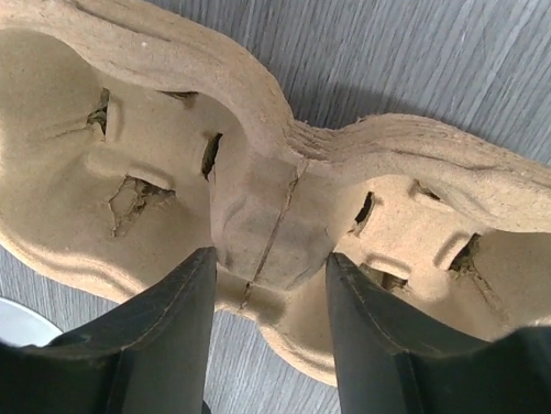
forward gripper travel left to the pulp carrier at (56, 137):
3.1 cm.
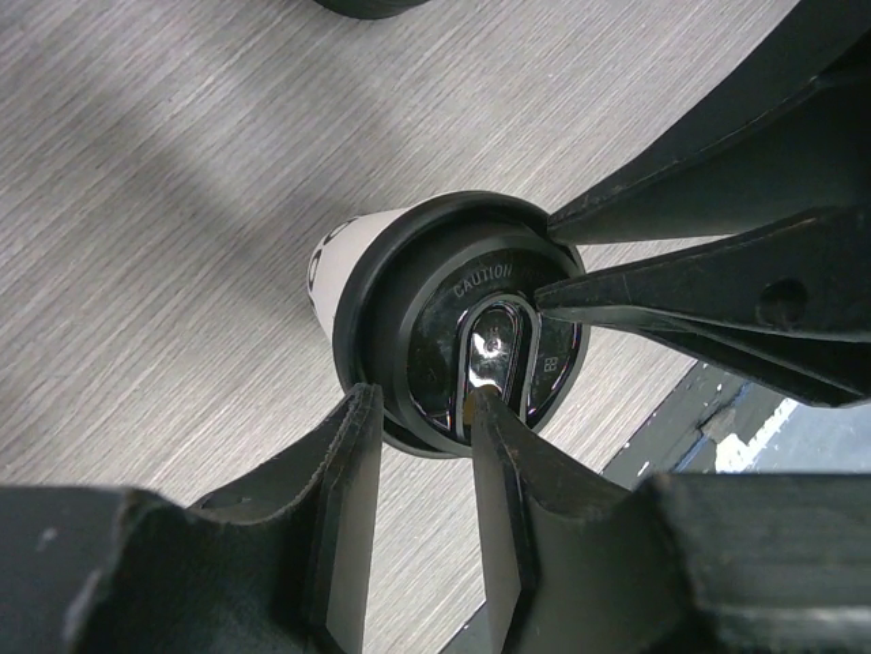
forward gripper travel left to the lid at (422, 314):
1.6 cm.
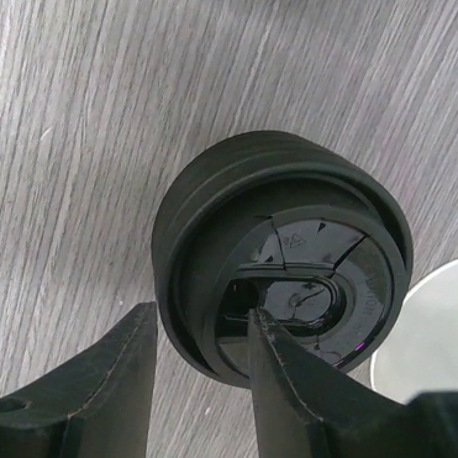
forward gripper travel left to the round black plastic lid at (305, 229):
1.5 cm.
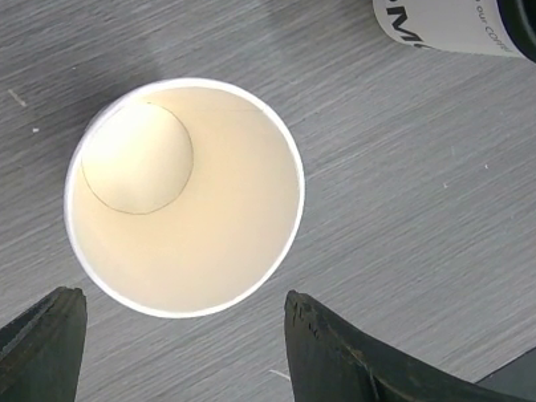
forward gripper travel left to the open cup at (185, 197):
11.8 cm.
